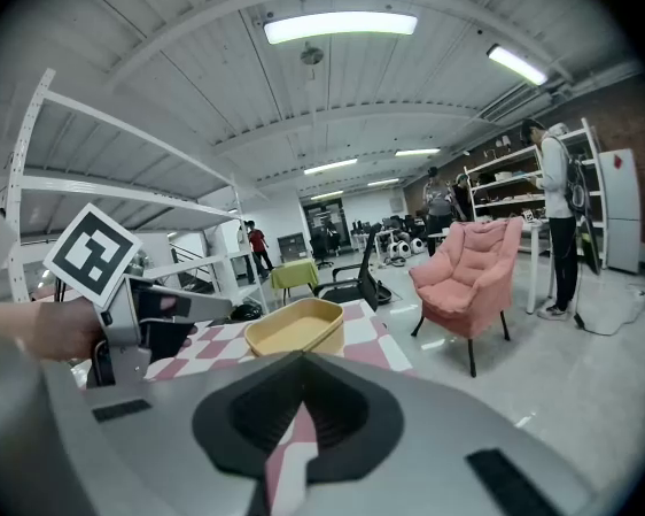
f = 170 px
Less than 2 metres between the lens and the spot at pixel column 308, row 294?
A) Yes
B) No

B)

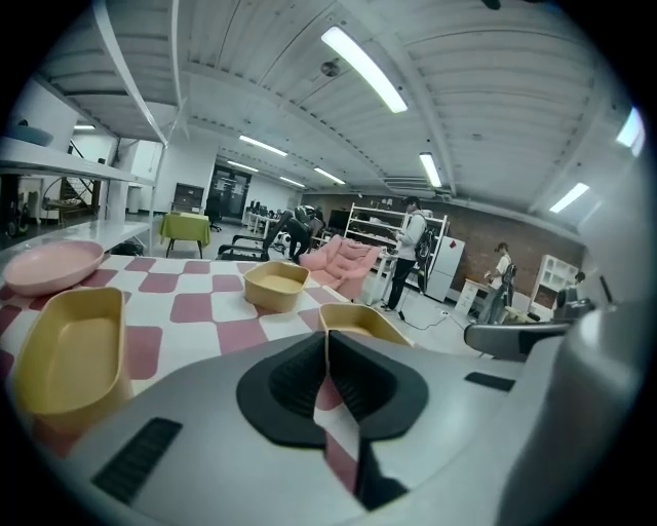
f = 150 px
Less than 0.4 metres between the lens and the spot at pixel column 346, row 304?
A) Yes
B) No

A)

